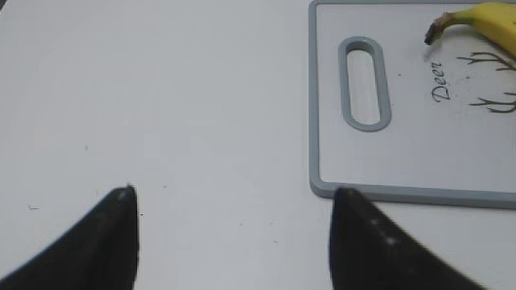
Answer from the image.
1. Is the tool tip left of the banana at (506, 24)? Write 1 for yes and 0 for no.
1
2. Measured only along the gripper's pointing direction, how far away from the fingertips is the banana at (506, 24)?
Ignoring sideways offset, the banana at (506, 24) is ahead of the fingertips along the gripper's pointing direction by 317 millimeters.
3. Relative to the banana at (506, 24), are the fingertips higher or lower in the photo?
The fingertips are lower in the photo.
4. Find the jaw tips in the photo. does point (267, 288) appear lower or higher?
Point (267, 288) is lower in the photo.
